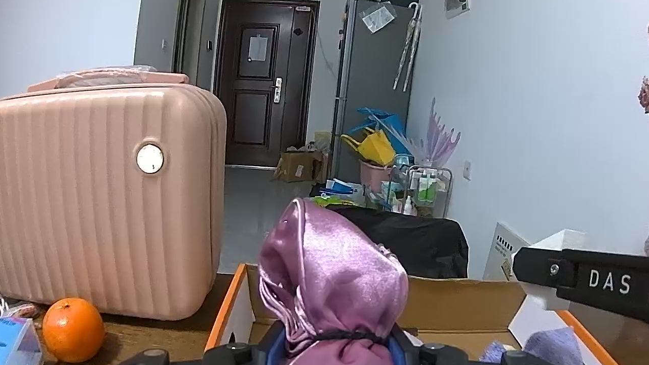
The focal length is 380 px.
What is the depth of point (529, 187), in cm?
122.7
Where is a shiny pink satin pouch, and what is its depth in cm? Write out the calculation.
Position in the image: (334, 303)
Edges: (276, 316), (398, 316)
Size in the image = 398 - 276 = 122 px
Actual size: about 4.3 cm
Distance from the camera = focal length * actual size / size in the image = 380 * 4.3 / 122 = 13.4 cm
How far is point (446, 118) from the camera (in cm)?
203.2
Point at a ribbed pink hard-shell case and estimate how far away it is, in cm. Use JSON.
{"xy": [91, 202], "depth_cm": 29.3}
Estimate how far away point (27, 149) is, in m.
0.264
